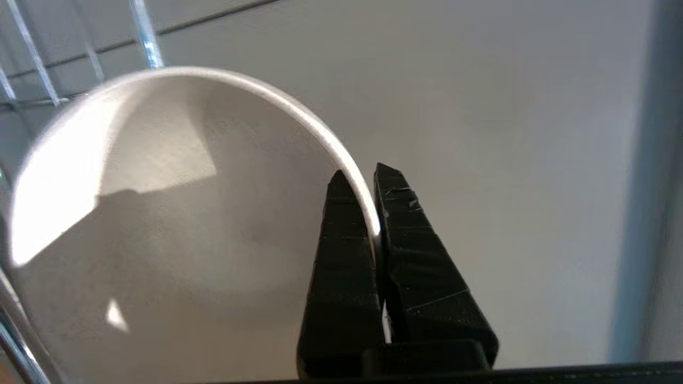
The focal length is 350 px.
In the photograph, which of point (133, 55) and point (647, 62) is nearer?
point (647, 62)

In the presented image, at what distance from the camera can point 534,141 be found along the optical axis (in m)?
0.19

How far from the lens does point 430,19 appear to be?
184 mm

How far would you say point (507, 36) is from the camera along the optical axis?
6.93 inches

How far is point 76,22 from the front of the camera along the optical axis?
0.26 meters

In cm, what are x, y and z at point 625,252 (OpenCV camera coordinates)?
(16.7, 3.2, 20.2)

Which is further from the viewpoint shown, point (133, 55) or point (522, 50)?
point (133, 55)

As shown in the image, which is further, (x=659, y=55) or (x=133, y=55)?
(x=133, y=55)

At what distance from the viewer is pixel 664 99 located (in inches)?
6.43

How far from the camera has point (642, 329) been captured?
20.9 cm

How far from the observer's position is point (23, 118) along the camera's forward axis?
13.12 inches

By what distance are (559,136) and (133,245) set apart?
0.749 ft

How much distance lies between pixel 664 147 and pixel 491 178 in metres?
0.08

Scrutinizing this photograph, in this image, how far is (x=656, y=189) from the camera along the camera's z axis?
179 millimetres

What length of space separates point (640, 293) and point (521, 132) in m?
0.12

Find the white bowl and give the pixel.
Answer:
(159, 213)

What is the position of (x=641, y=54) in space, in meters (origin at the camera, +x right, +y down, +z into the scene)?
(0.143, -0.068, 0.163)

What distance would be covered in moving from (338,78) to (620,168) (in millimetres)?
166
